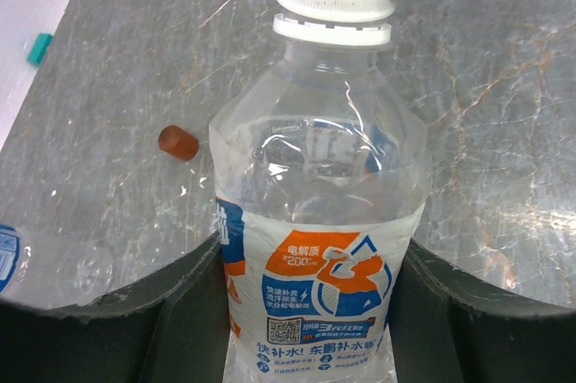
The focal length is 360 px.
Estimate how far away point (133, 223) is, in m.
0.380
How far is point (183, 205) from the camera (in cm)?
36.3
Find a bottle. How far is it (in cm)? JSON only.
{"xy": [48, 272], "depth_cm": 31.0}
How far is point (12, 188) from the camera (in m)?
0.470
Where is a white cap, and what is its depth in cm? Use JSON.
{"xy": [343, 9], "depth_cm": 7.7}
